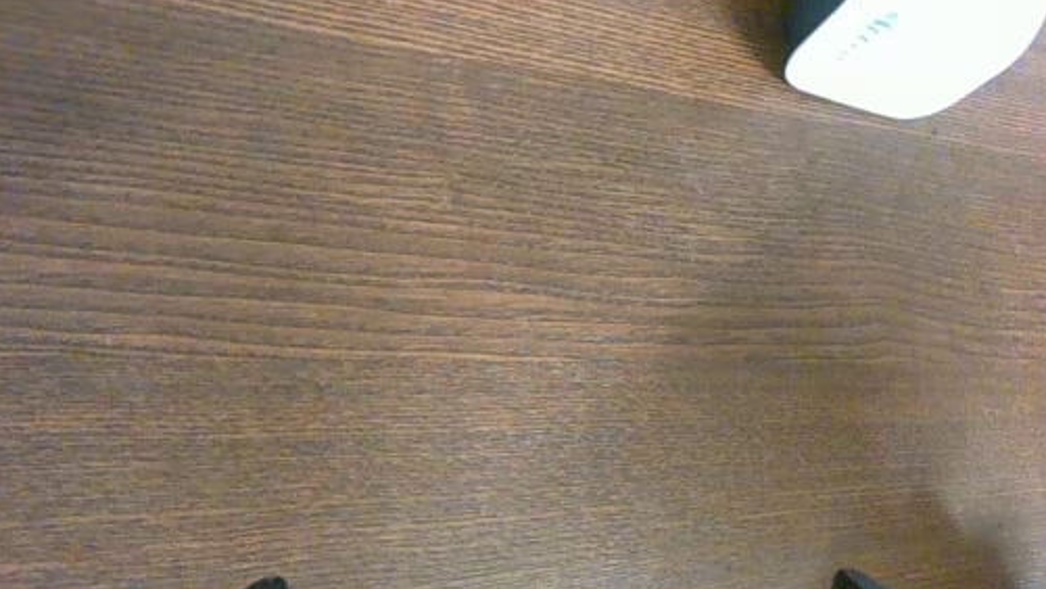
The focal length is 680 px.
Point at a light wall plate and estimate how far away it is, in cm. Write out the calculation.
Pixel: (894, 53)
Endpoints: (790, 56), (1017, 56)
Size in pixels = 1017 - 790 = 227 px
Real size: about 9.1 cm
Distance = focal length * real size / size in pixels = 680 * 9.1 / 227 = 27.3 cm
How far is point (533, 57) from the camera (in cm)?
24.6
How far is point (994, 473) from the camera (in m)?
0.322
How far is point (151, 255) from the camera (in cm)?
19.4
